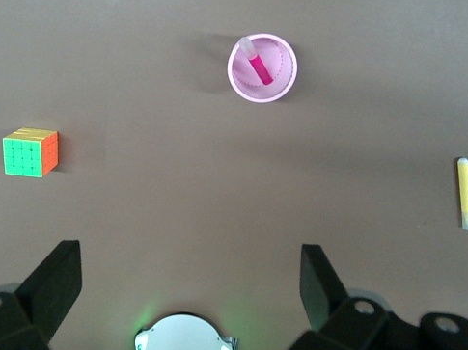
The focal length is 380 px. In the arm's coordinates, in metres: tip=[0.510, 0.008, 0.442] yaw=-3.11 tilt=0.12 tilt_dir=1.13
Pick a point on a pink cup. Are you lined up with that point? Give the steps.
Pink cup: at (242, 72)
Spot straight below the gripper: (222, 109)
Offset right in the image ≈ 0.032 m
Offset up in the image ≈ 0.059 m
Image right, in the arm's axes = (cos(yaw), sin(yaw)) = (cos(-3.11), sin(-3.11)) = (-1.000, -0.032)
Image up, in the arm's axes = (-sin(yaw), cos(yaw)) = (0.032, -1.000)
Move = offset right * image right + offset up * image up = 0.032 * (-1.000, -0.032) + 0.059 * (0.032, -1.000) = (-0.030, -0.060) m
Goal = tip + move = (0.510, 0.008) + (-0.030, -0.060) = (0.480, -0.052) m
Length of the move = sqrt((-0.030)^2 + (-0.060)^2) = 0.067 m
Lined up (within 0.02 m)? 0.067 >= 0.02, so no
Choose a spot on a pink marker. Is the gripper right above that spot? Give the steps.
Pink marker: at (246, 45)
Spot straight below the gripper: (222, 109)
Offset right in the image ≈ 0.035 m
Offset up in the image ≈ 0.099 m
Image right, in the arm's axes = (cos(yaw), sin(yaw)) = (cos(-3.11), sin(-3.11)) = (-1.000, -0.032)
Image up, in the arm's axes = (-sin(yaw), cos(yaw)) = (0.032, -1.000)
Move = offset right * image right + offset up * image up = 0.035 * (-1.000, -0.032) + 0.099 * (0.032, -1.000) = (-0.032, -0.100) m
Goal = tip + move = (0.510, 0.008) + (-0.032, -0.100) = (0.478, -0.092) m
Length of the move = sqrt((-0.032)^2 + (-0.100)^2) = 0.105 m
Lined up (within 0.02 m)? 0.105 >= 0.02, so no
